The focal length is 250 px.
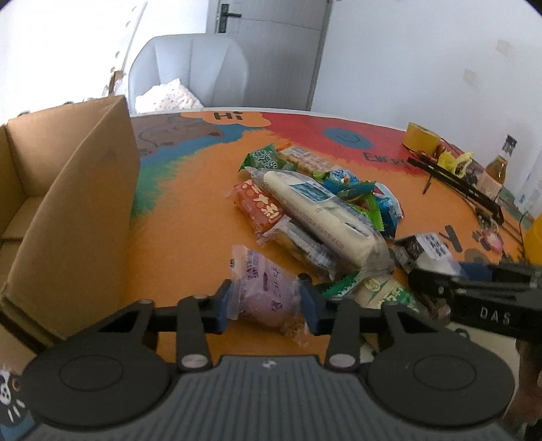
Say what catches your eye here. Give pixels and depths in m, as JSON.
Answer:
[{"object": "orange table", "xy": [189, 221], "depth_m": 0.219}, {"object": "open cardboard box", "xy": [67, 210], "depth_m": 0.084}, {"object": "purple snack packet", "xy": [262, 288], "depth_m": 0.136}]

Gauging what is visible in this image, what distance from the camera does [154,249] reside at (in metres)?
0.19

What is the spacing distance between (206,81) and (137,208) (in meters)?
0.87

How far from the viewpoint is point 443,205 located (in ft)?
1.03

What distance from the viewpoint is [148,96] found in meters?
0.73

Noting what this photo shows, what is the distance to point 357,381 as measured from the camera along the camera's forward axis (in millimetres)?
50

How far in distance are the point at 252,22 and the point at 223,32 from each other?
224mm

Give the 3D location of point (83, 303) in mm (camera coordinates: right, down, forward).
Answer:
(-83, 34, 86)

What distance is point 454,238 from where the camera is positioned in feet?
0.84

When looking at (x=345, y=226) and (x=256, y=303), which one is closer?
(x=256, y=303)

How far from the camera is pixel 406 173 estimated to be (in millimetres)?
362

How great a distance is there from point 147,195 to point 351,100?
1483 millimetres

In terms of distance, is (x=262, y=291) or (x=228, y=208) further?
(x=228, y=208)

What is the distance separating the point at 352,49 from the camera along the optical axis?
4.021ft

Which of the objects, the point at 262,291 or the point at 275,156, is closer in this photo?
the point at 262,291

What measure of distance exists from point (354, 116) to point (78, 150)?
152.5 centimetres

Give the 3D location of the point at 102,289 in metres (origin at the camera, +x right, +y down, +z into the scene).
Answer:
(-0.088, 0.033, 0.110)

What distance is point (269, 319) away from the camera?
0.451 feet
